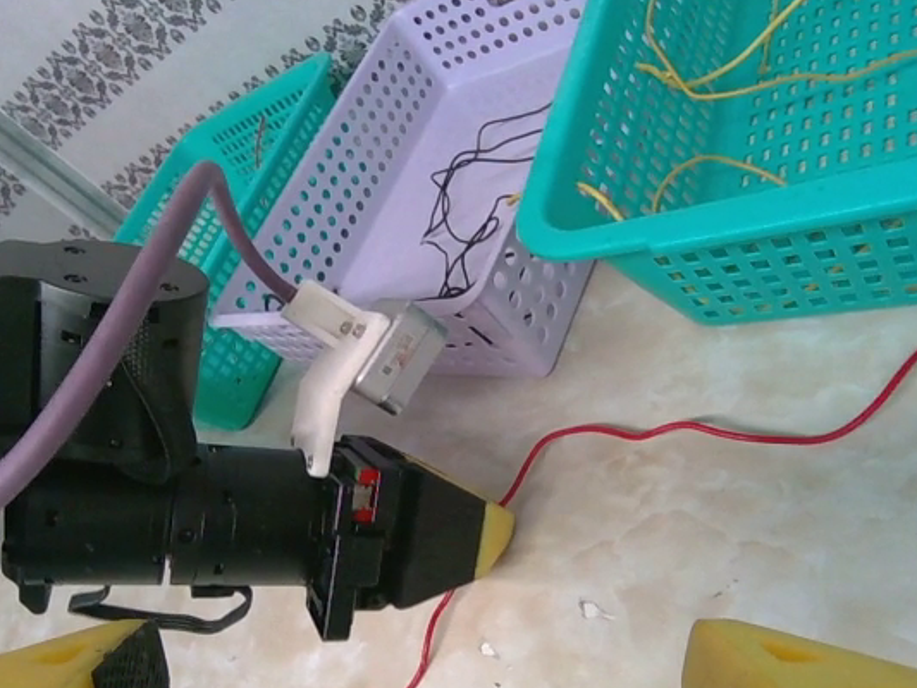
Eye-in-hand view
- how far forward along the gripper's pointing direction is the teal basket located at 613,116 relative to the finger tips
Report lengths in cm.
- 26.8cm along the approach axis.
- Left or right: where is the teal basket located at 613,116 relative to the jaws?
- It's right for the teal basket located at 613,116.
